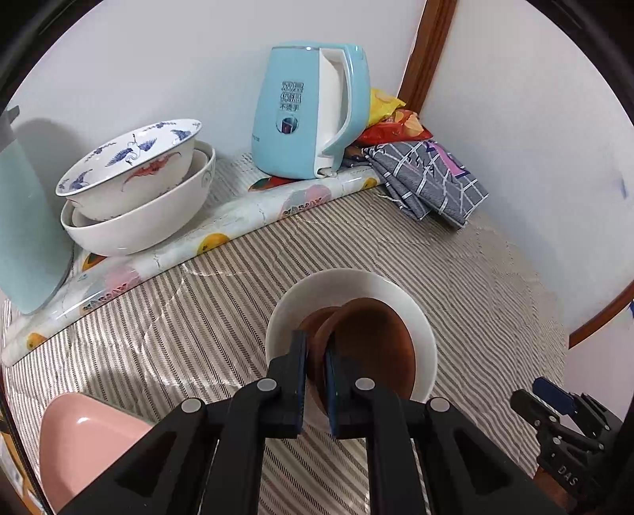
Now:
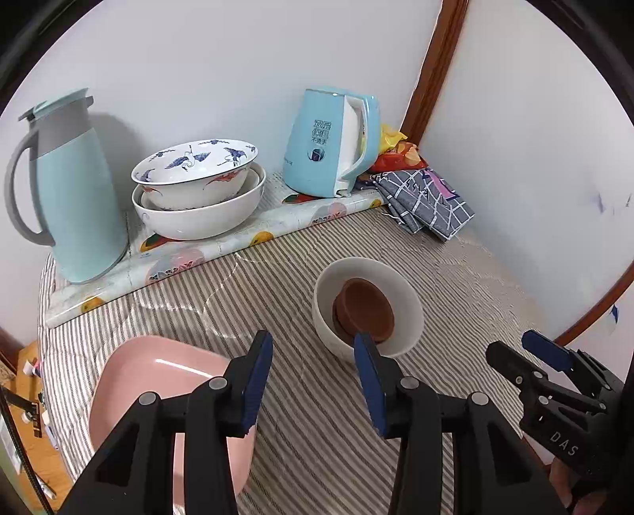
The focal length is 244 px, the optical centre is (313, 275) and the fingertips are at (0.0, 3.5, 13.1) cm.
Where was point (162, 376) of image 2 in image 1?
[98, 438]
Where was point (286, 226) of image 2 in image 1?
[247, 222]
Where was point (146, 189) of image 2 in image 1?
[70, 200]
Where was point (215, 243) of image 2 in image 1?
[153, 256]
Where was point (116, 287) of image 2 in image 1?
[52, 321]
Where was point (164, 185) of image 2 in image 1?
[80, 193]
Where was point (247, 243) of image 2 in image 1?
[193, 252]
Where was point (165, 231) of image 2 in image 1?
[96, 248]
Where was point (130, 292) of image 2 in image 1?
[69, 324]
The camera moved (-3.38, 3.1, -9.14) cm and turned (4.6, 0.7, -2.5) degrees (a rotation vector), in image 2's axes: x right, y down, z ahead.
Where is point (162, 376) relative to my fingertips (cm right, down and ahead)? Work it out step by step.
Same point in image 1: (98, 438)
Lens distortion: too large to triangulate
Depth by eye ≈ 18.3 cm
Right of the camera ≈ -14.2 cm
Down from the camera ≈ 9.5 cm
From the fingertips = (right, down, depth) - fingertips = (-14.2, 9.5, 18.3) - (0.0, 3.5, 13.1) = (-14.2, 6.0, 5.2) cm
If I closed now, would that point be between the fingertips? no
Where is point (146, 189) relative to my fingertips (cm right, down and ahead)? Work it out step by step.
Same point in image 1: (70, 200)
Lens distortion: too large to triangulate
Depth by eye ≈ 22.6 cm
Right of the camera ≈ -19.7 cm
Down from the camera ≈ -10.2 cm
From the fingertips = (right, down, depth) - fingertips = (-19.7, -10.2, 22.6) - (0.0, 3.5, 13.1) = (-19.7, -13.7, 9.5) cm
If I closed now, would that point be between the fingertips? no
